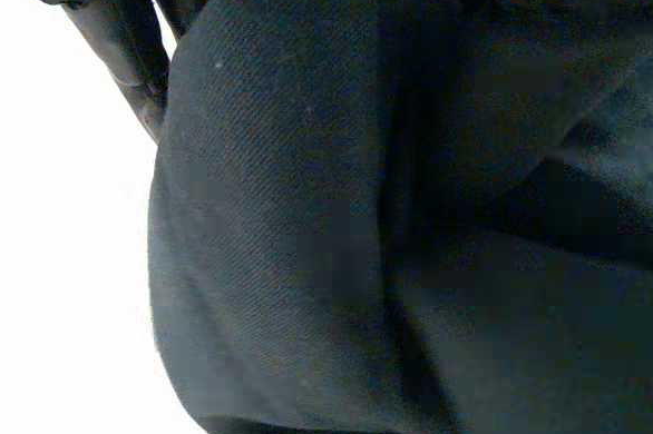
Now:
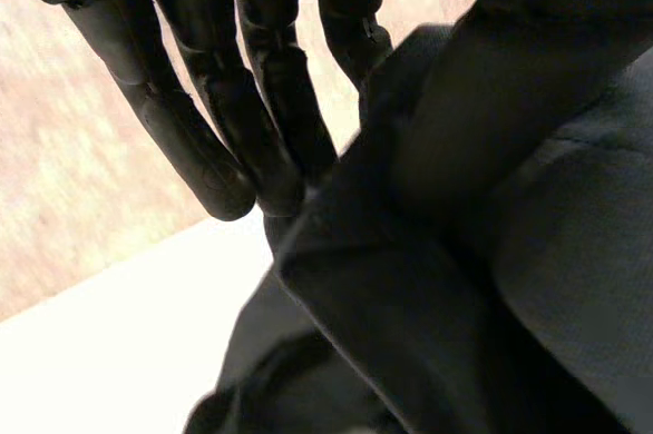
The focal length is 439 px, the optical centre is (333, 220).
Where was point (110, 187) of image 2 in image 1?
[138, 282]
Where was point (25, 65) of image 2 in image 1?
[38, 190]
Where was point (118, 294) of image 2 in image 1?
[150, 394]
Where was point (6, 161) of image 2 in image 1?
[39, 281]
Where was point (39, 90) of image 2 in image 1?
[55, 209]
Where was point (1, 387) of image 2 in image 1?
out of view
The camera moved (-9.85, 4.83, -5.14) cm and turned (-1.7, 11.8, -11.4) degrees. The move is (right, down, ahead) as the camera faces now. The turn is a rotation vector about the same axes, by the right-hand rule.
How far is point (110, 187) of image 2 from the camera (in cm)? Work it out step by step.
Same point in image 1: (138, 282)
Lens distortion: small
Without the rotation = (138, 282) rotated by (1.7, -11.8, 11.4) degrees = (10, 221)
Parallax in x = 10 - 110 = -100 px
Pixels from centre = 10 - 333 = -323 px
Depth = (focal length * move right - pixels from centre * move ahead) / parallax = (439 * (-9.85) - (-323) * (-5.14)) / (-100) = (-4324.15 - 1660.22) / (-100) = -5984.37 / (-100) = 59.8 cm
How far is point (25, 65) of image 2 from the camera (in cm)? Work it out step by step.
Same point in image 1: (38, 190)
Lens distortion: small
Without the rotation = (38, 190) rotated by (1.7, -11.8, 11.4) degrees = (-102, 91)
Parallax in x = -102 - 25 = -127 px
Pixels from centre = -102 - 333 = -435 px
Depth = (focal length * move right - pixels from centre * move ahead) / parallax = (439 * (-9.85) - (-435) * (-5.14)) / (-127) = (-4324.15 - 2235.9) / (-127) = -6560.05 / (-127) = 51.7 cm
